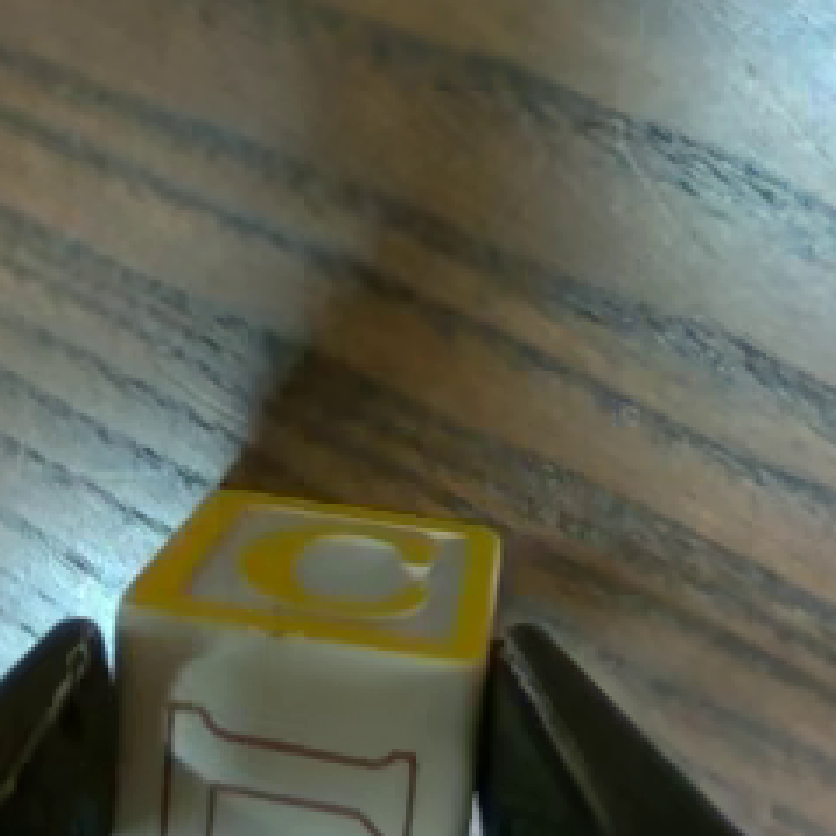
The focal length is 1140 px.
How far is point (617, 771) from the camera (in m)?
0.067
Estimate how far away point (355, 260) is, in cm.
11.3
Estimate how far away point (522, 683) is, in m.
0.081
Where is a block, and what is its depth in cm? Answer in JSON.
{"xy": [309, 606], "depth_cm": 9.2}
